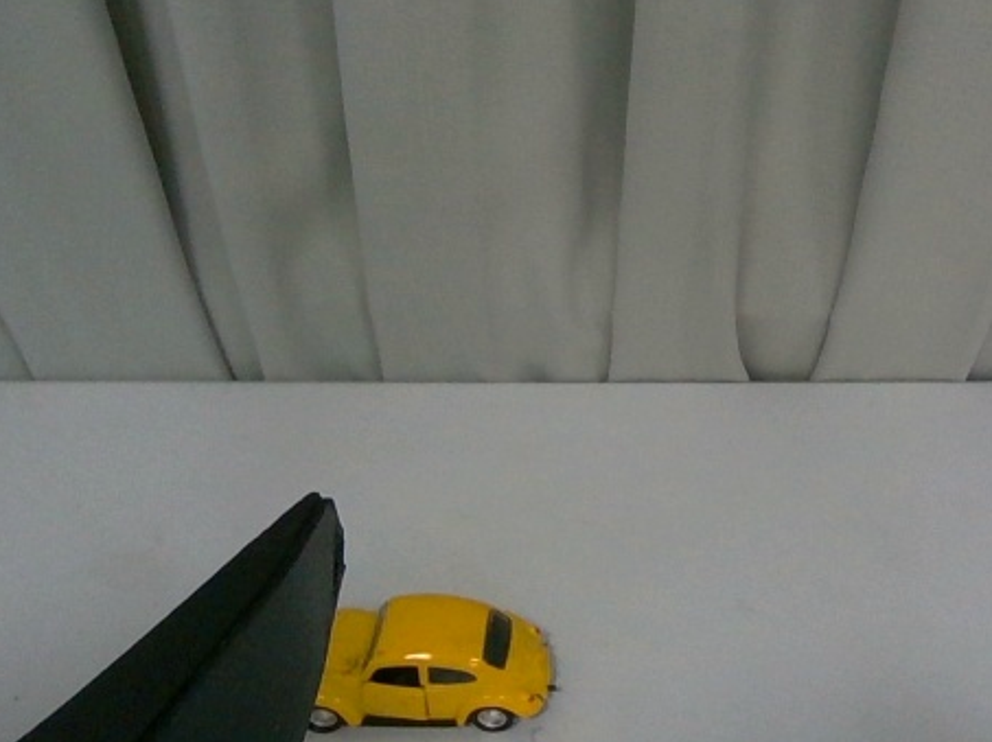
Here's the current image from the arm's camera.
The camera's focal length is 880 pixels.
How far vertically does the yellow beetle toy at column 432, row 662 sit from the gripper's forward line, in the gripper's own frame? I need it in mm. Number only. Positive means up.

-221

How far is it, along the gripper's heading, from the fingertips to the yellow beetle toy at column 432, row 662? I need it in mm. Number only.

148

Test item: indicate whether the yellow beetle toy at column 432, row 662 is located left or right of the gripper.

left

